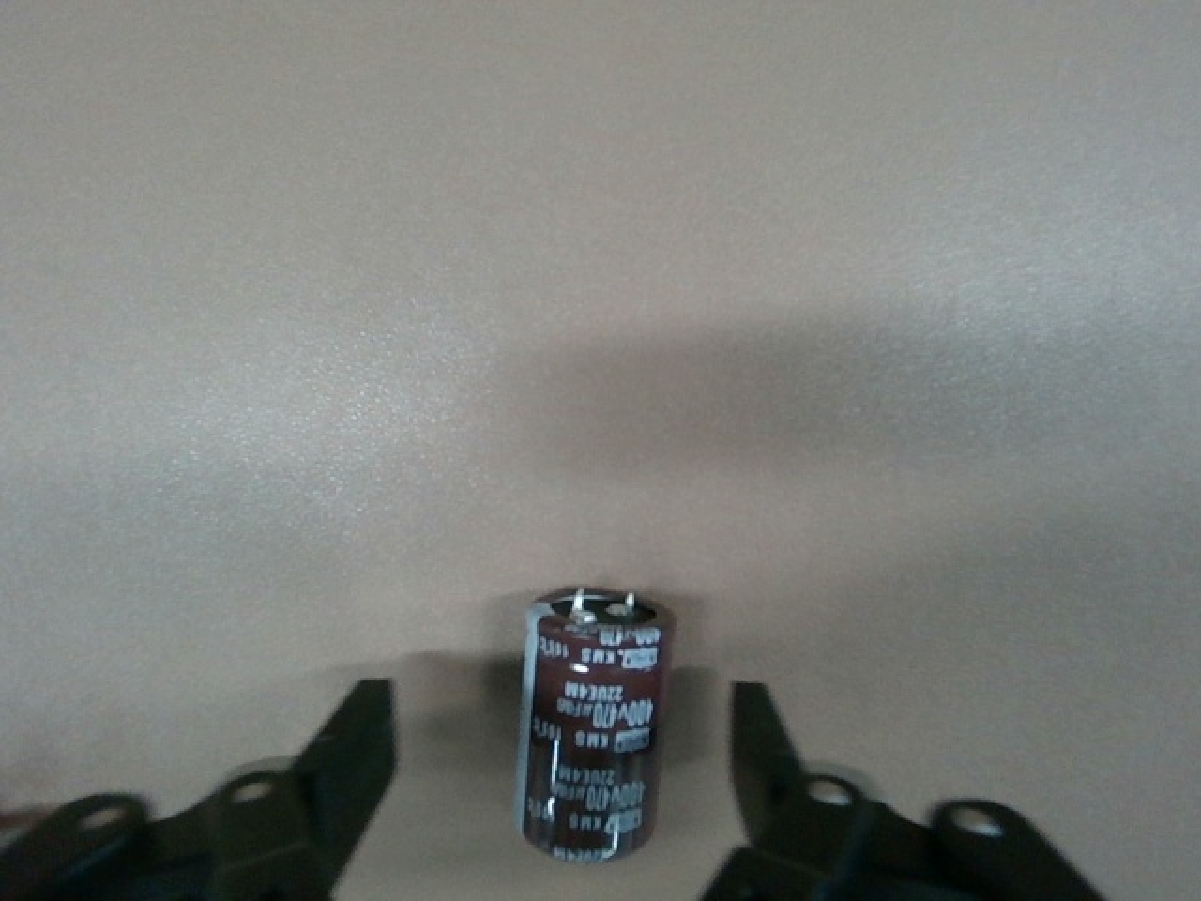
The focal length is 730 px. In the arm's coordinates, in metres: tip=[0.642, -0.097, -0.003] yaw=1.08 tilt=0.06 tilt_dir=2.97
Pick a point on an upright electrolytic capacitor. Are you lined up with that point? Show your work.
Upright electrolytic capacitor: pixel (595, 731)
Going straight down, the gripper lands at: (560, 733)
Error right in the image ≈ 0.009 m
Error up in the image ≈ 0.013 m
Image right, in the arm's axes = (cos(yaw), sin(yaw)) = (cos(1.08), sin(1.08)) = (0.471, 0.882)
Image up, in the arm's axes = (-sin(yaw), cos(yaw)) = (-0.882, 0.471)
Move = error right × image right + error up × image up = 0.009 × (0.471, 0.882) + 0.013 × (-0.882, 0.471) = (-0.007, 0.014) m
Goal = tip + move = (0.642, -0.097) + (-0.007, 0.014) = (0.635, -0.083) m
Length of the move = √((-0.007)² + 0.014²) = 0.016 m
Lined up (within 0.02 m)? 0.016 < 0.02, so yes
